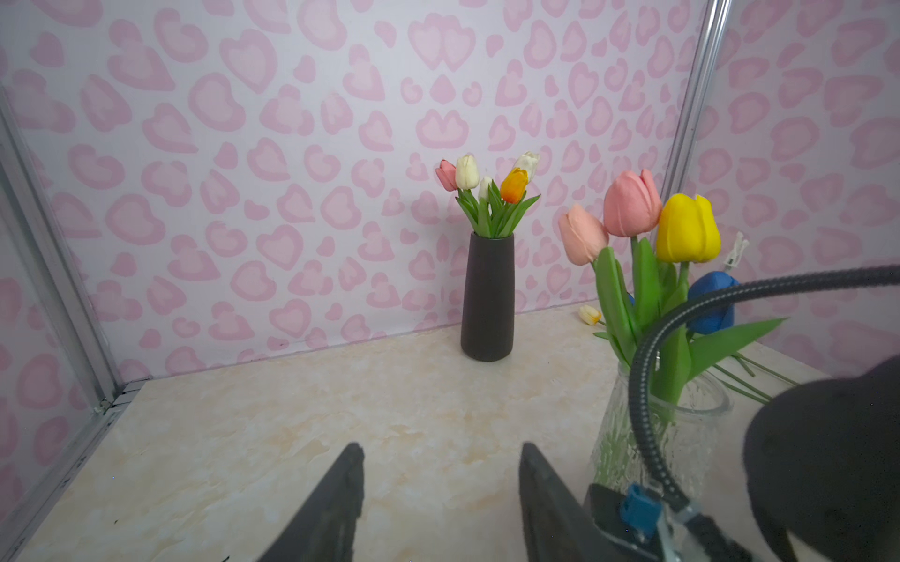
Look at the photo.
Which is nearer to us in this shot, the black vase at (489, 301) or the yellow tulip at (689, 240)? The yellow tulip.
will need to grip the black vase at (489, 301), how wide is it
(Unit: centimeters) 8.5 cm.
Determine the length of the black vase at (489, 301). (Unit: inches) 8.1 in.
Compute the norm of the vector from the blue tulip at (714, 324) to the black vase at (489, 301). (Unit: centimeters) 32.8 cm.
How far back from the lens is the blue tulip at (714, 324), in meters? 0.215 m.
